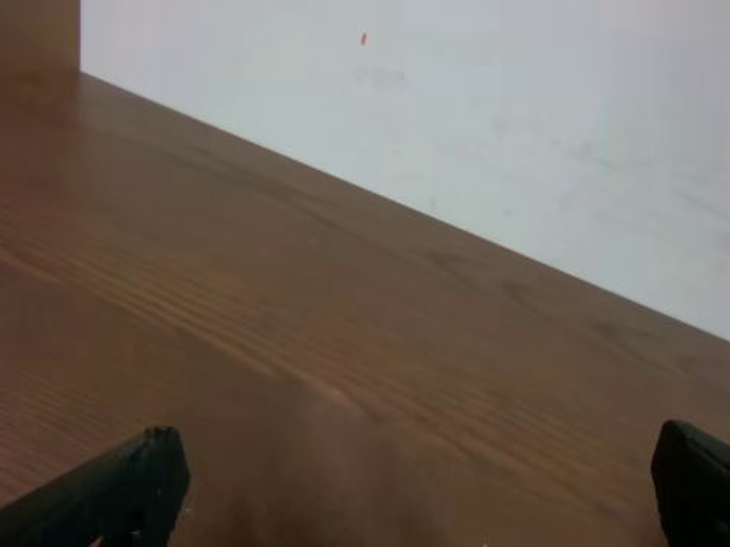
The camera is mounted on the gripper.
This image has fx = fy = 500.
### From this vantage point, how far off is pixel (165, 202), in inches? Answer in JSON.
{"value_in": 18.6}

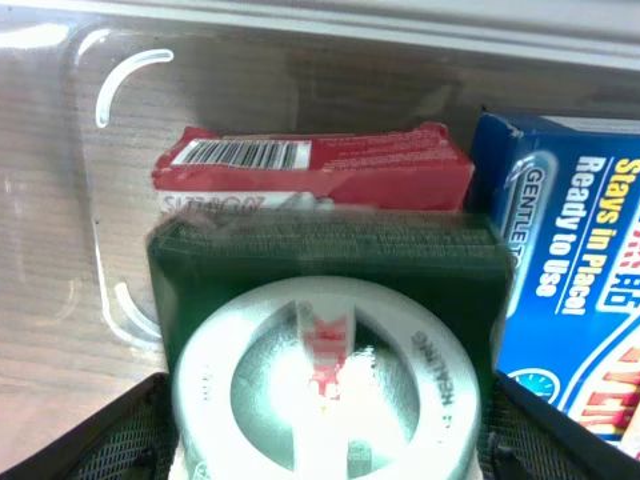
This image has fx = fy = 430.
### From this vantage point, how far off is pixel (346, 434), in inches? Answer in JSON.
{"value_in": 3.1}

